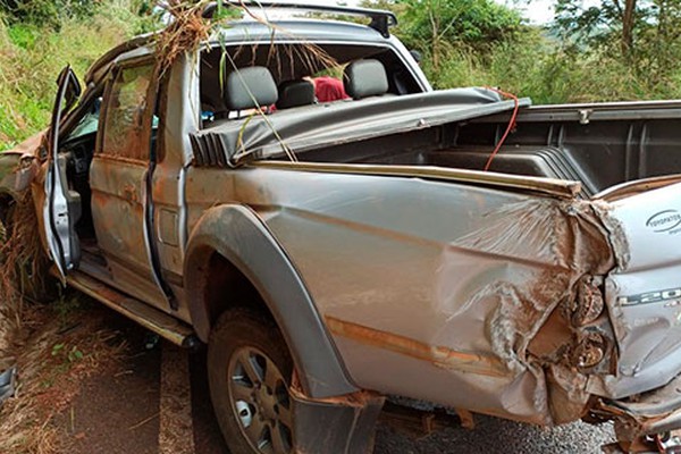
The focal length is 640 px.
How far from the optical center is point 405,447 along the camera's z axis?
299 centimetres

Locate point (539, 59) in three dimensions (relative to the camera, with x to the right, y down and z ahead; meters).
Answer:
(3.10, -2.60, 9.98)

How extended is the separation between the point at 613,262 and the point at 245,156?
147cm

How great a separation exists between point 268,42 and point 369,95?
69cm

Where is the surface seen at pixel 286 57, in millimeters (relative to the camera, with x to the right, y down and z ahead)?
(-348, -1094, 4141)

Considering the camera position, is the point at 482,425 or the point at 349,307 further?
the point at 482,425

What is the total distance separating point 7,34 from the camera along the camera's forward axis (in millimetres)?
9695

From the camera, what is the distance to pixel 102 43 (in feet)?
38.3

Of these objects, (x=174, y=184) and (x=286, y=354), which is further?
(x=174, y=184)

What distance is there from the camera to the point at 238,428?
9.18 feet

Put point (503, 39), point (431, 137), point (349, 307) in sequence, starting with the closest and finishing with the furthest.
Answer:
1. point (349, 307)
2. point (431, 137)
3. point (503, 39)

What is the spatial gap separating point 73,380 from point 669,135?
11.5 feet

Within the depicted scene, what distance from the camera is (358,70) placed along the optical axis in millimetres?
3754

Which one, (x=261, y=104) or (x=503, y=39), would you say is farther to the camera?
(x=503, y=39)

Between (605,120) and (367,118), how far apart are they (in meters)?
1.14

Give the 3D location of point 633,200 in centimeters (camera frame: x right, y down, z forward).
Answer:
(77, -7, 170)

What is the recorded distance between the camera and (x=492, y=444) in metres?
2.98

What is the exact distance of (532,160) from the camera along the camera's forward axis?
10.4 ft

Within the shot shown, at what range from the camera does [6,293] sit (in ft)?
15.7

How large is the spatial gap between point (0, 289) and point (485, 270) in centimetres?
422

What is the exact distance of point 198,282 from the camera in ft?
9.34

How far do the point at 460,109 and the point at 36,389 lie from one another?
2902mm

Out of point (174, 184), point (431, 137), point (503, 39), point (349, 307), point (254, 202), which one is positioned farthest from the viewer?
point (503, 39)
